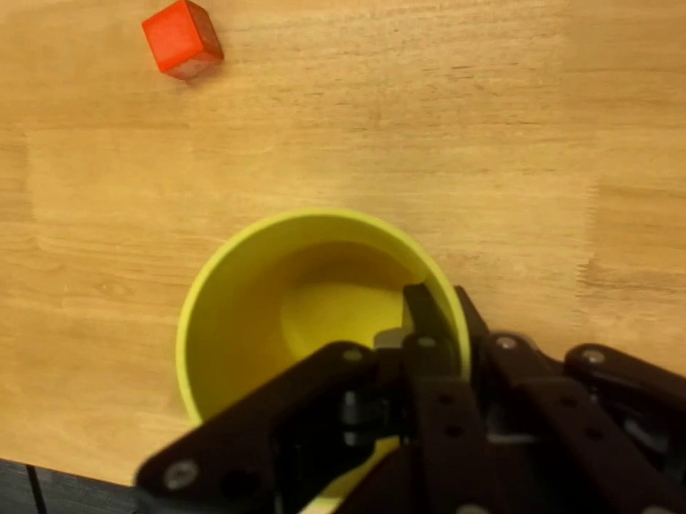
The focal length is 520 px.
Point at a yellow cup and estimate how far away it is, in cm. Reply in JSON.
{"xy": [235, 335], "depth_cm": 18.2}
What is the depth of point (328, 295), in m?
0.217
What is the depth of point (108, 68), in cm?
39.5
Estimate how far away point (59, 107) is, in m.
0.413
